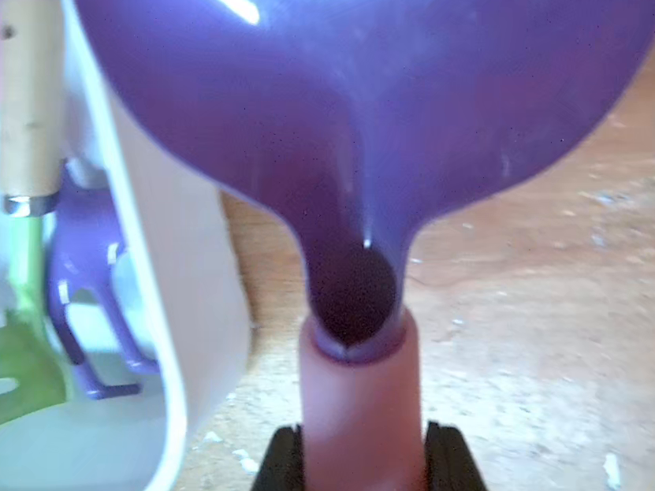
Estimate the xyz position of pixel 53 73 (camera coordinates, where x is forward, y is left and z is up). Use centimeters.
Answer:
(23.2, 11.5, 7.0)

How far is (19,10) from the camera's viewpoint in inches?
8.66

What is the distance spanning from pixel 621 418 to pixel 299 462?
15.8 cm

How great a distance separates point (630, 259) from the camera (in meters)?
0.181

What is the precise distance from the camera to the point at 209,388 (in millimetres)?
211

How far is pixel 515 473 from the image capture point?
0.218 m

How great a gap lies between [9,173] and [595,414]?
25.4 centimetres

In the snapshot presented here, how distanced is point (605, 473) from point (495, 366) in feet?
0.175

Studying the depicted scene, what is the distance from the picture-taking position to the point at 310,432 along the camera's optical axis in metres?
0.078

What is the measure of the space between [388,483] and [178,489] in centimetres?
24.9

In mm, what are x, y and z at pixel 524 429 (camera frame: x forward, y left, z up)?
(212, -78, -66)

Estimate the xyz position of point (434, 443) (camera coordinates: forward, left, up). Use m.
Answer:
(0.093, -0.019, -0.030)

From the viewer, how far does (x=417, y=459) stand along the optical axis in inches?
3.09

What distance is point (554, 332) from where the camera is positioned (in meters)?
0.199

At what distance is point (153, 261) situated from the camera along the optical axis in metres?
0.189

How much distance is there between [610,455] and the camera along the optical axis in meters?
0.200
